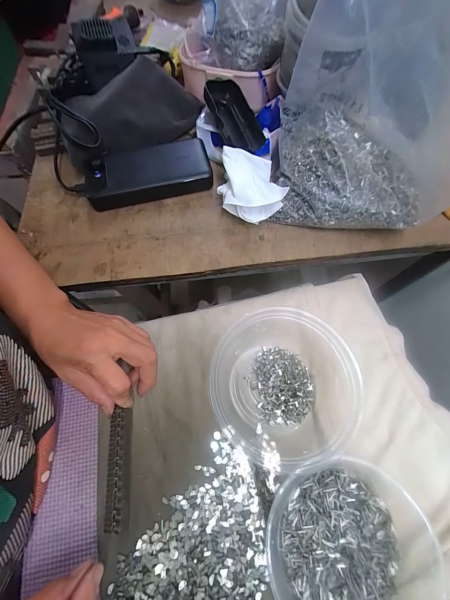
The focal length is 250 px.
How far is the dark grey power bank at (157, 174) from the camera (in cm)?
32.3
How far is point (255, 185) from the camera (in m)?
0.283
